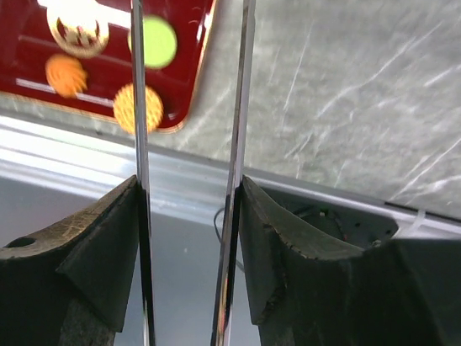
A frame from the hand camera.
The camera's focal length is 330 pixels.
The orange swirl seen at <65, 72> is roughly 3.7 cm across.
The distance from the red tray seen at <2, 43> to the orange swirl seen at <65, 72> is 7.0 cm.
